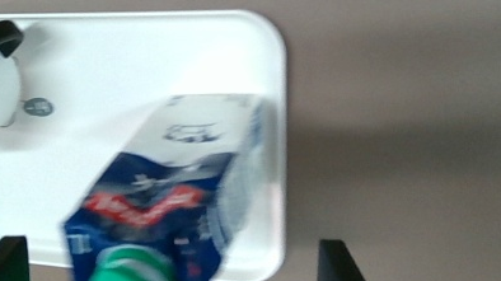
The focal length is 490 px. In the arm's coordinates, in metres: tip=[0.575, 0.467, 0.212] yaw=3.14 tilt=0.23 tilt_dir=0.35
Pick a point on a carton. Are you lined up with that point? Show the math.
Carton: pixel (162, 237)
Going straight down, the gripper lands at: (241, 125)
Gap right in the image ≈ -0.015 m
Gap up in the image ≈ -0.012 m
Image right, in the arm's axes = (cos(yaw), sin(yaw)) = (cos(3.14), sin(3.14)) = (-1.000, 0.002)
Image up, in the arm's axes = (-sin(yaw), cos(yaw)) = (-0.002, -1.000)
Move = gap right · image right + gap up · image up = -0.015 · (-1.000, 0.002) + (-0.012) · (-0.002, -1.000) = (0.015, 0.012) m
Target = tip + move = (0.575, 0.467) + (0.015, 0.012) = (0.590, 0.479) m
Length of the move = √(0.015² + 0.012²) = 0.019 m
Lined up (within 0.02 m)? 0.019 < 0.02, so yes
